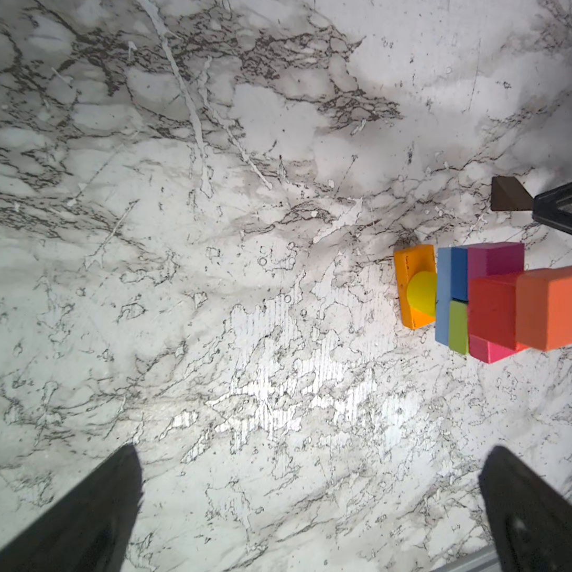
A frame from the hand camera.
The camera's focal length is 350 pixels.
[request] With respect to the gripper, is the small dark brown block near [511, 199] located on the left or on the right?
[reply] Right.
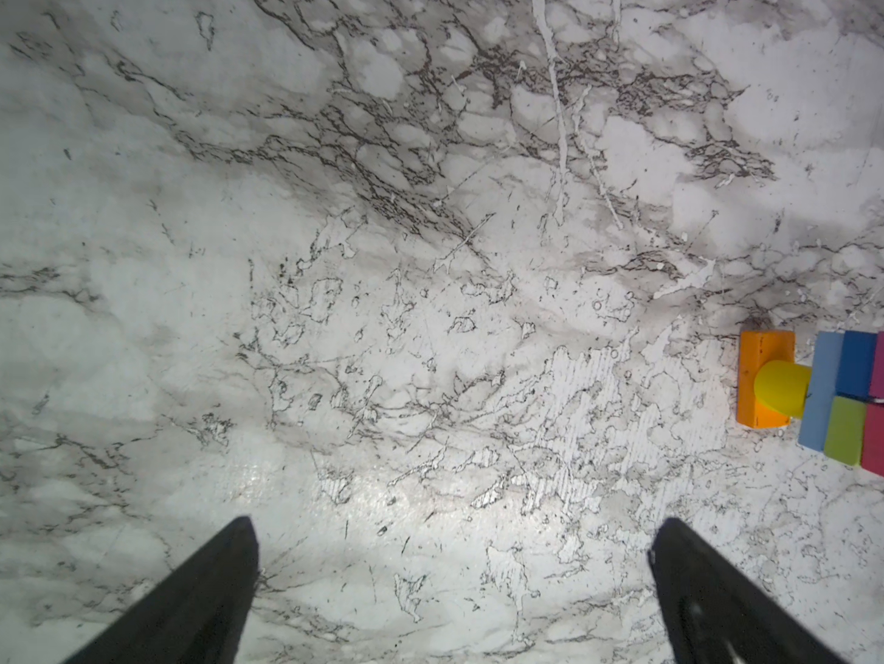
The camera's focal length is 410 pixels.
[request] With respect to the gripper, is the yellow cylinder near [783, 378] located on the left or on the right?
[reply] Right.
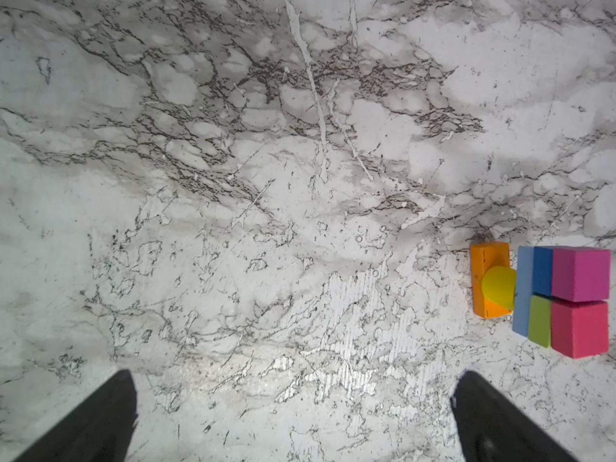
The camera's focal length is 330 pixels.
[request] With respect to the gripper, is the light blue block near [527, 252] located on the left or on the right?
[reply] Right.
